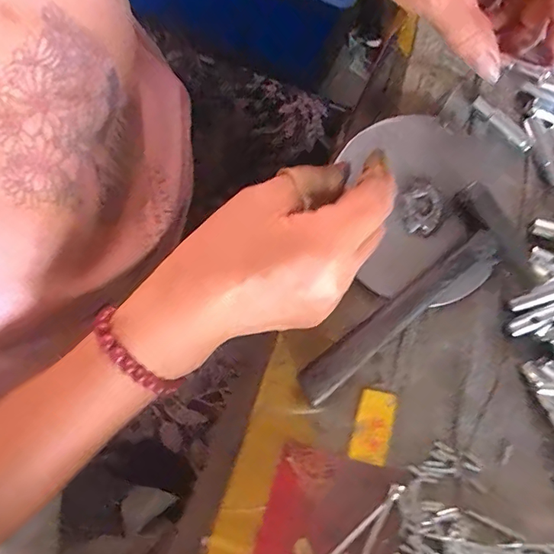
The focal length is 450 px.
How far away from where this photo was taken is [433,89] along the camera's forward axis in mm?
324

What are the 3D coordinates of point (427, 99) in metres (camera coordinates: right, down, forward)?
(0.106, -0.124, 0.319)

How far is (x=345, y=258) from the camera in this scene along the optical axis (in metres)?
0.23

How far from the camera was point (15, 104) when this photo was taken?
0.765 feet

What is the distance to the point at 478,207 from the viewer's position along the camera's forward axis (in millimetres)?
303

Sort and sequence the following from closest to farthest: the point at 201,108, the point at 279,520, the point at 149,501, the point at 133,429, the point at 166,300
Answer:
the point at 166,300 → the point at 279,520 → the point at 133,429 → the point at 201,108 → the point at 149,501

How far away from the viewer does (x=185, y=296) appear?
0.23 m

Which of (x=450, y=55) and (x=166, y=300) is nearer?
(x=166, y=300)

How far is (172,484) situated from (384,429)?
0.20m

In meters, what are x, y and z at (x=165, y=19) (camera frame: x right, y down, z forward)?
(-0.110, -0.254, 0.449)

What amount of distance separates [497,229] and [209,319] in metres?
0.20

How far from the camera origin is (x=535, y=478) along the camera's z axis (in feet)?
1.01

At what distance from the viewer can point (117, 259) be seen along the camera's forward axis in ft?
1.08

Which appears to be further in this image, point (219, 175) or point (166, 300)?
point (219, 175)

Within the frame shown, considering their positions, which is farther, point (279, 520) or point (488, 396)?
point (488, 396)

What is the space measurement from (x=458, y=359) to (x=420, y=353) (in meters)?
0.03

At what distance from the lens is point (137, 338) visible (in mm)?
227

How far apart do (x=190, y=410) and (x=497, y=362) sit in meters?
0.24

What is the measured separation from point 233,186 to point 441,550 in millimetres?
361

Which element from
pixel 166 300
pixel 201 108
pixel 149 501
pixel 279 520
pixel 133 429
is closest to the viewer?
pixel 166 300

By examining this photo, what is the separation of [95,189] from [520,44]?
0.918 ft

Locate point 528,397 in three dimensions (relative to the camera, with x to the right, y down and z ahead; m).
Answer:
(0.173, 0.083, 0.312)

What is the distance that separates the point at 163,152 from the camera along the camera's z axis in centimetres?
37.3
